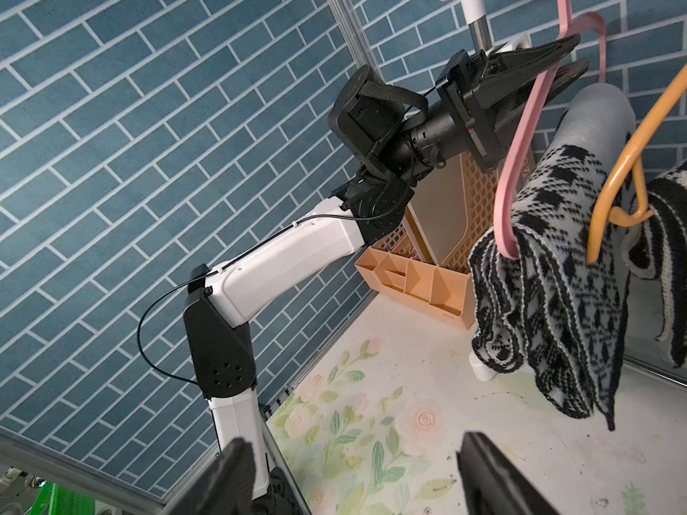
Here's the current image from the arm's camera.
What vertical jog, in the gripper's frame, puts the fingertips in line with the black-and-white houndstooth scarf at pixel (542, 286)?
Down: 22 mm
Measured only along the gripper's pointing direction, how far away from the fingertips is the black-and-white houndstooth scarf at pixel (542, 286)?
About 126 mm
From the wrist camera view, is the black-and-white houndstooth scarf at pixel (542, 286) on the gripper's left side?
No
